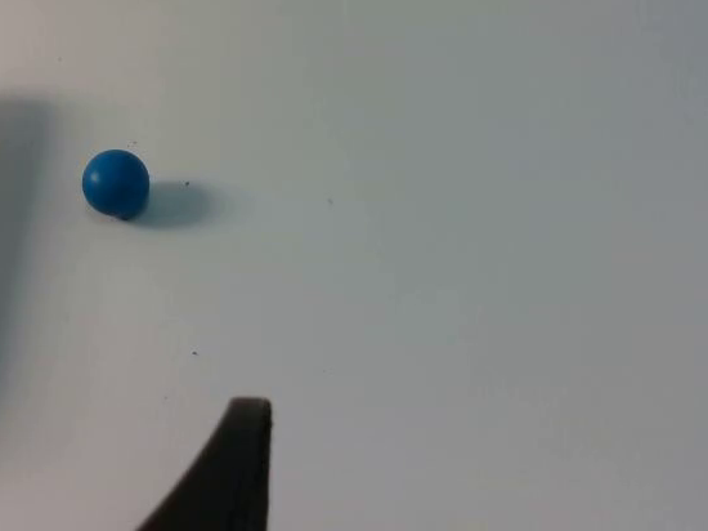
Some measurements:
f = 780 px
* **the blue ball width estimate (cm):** 4
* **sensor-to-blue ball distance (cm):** 49
